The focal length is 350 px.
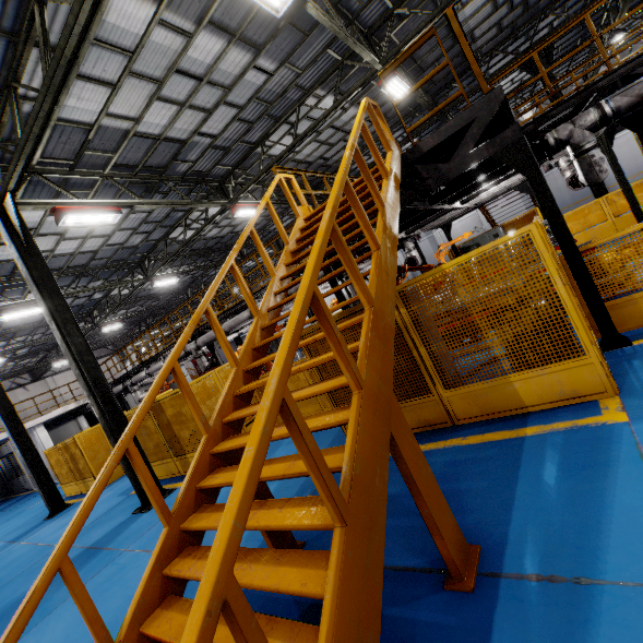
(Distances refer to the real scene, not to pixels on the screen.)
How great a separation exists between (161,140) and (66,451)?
12489 millimetres

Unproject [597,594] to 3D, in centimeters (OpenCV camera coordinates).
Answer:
(179, 176, 226)

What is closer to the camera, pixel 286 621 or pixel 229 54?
pixel 286 621

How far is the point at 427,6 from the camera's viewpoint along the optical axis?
10329mm

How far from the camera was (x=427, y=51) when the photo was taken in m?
12.7

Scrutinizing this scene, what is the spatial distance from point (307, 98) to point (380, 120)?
7.22 m

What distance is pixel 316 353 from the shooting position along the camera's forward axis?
6.41 meters

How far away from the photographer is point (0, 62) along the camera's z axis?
650 cm

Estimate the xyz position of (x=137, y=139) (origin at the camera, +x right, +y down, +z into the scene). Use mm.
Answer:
(-5318, -5273, 10071)

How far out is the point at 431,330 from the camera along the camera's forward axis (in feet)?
16.4

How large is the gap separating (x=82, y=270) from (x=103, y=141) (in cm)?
925

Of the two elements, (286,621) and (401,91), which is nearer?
(286,621)

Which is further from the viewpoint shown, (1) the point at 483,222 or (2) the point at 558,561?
(1) the point at 483,222

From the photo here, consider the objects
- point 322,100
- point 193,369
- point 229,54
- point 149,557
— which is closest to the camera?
point 149,557

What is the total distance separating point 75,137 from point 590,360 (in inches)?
467

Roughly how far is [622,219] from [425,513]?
1603cm

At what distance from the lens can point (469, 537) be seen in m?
3.17

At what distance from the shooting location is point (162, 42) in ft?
24.8

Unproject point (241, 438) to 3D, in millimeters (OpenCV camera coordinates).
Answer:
(-829, 1216, 3675)

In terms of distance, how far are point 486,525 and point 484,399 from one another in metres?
2.02

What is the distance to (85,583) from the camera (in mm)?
6144

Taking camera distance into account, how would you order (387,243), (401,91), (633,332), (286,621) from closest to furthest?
(286,621), (387,243), (633,332), (401,91)

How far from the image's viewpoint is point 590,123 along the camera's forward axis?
7.11 m
